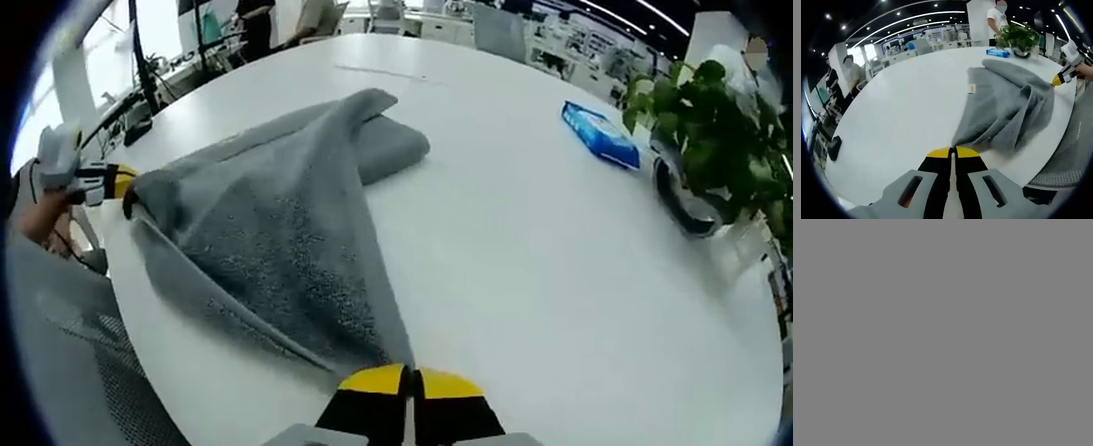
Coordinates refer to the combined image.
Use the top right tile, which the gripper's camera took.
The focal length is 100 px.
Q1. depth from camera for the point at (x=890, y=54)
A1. approx. 4070 millimeters

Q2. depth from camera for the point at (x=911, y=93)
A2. approx. 275 millimeters

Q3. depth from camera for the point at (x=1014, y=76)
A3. approx. 195 millimeters

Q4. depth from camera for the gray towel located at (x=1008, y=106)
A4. approx. 149 millimeters

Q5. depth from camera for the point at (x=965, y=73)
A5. approx. 341 millimeters

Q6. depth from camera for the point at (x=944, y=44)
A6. approx. 2341 millimeters

